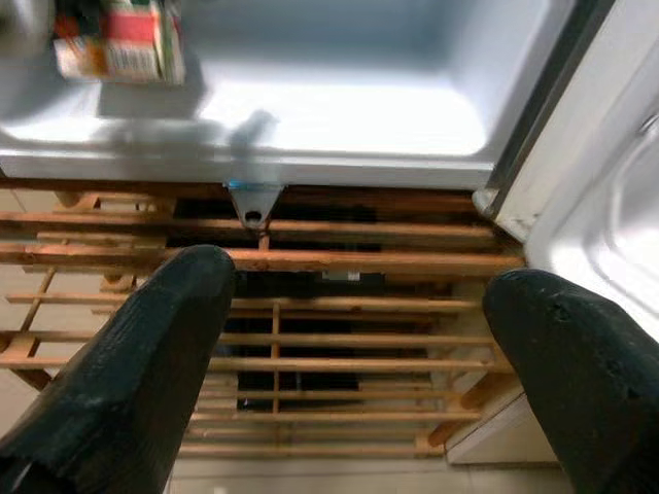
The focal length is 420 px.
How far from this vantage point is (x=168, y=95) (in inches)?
12.97

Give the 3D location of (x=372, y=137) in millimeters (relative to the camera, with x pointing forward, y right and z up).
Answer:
(315, 33, 78)

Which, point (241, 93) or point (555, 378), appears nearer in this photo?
point (555, 378)

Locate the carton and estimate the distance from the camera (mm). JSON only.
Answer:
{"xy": [119, 46], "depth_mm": 262}

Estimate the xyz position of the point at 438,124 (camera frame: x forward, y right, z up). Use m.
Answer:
(0.329, 0.088, 0.093)

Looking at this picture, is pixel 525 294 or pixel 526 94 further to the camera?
pixel 526 94

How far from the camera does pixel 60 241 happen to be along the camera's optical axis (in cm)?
29.3

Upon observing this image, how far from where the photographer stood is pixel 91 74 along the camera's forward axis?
0.892ft

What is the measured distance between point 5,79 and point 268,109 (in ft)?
0.588

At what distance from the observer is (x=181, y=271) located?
0.079 metres

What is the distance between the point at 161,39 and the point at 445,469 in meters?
0.838

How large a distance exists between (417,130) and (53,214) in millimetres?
275

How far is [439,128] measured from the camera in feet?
1.071

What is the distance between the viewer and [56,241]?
29.3 cm

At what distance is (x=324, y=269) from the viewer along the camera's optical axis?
0.292 meters

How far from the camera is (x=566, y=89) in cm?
22.7

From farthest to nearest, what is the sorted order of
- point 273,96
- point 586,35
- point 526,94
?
point 273,96 > point 526,94 > point 586,35

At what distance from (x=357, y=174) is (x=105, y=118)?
193 millimetres
